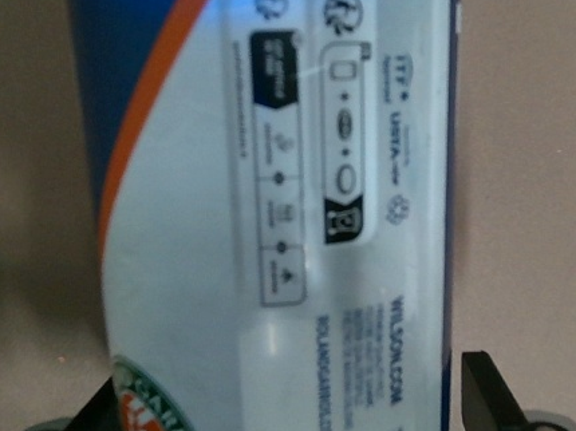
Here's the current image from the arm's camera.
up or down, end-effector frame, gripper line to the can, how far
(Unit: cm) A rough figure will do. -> 10 centimetres up
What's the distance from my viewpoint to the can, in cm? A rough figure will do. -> 8 centimetres
